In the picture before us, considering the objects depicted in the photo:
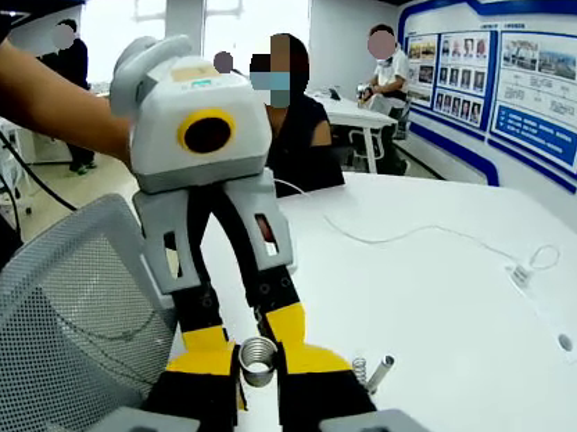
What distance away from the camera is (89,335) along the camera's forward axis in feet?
0.730

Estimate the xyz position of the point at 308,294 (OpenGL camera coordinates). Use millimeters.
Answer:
(29, -109, -396)

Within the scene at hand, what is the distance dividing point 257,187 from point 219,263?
0.947ft

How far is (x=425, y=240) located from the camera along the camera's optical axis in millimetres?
548

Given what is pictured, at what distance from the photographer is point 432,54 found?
3.102 meters

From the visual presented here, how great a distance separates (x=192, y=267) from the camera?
146 mm

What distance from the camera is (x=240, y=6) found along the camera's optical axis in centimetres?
362.9

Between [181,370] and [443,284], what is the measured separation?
1.513ft

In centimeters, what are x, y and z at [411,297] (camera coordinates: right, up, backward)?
(18.6, -12.2, -40.2)

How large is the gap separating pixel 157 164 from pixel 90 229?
7.26 inches

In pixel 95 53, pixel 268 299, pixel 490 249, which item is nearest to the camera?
pixel 268 299

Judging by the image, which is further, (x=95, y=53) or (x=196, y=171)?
(x=95, y=53)

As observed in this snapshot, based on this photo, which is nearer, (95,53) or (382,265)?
(382,265)

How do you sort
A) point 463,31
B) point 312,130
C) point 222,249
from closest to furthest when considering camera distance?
point 222,249 < point 312,130 < point 463,31

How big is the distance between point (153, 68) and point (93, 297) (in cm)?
23.7

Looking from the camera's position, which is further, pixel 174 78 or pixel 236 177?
pixel 236 177

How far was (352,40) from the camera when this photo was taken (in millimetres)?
3959

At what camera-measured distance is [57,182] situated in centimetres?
242.2

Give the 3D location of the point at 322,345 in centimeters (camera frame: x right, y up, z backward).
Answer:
(4.2, -15.1, -31.6)

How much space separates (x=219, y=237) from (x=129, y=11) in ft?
16.594

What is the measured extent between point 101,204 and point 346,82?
4.656 meters

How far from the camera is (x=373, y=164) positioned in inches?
89.28

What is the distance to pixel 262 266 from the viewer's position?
153mm
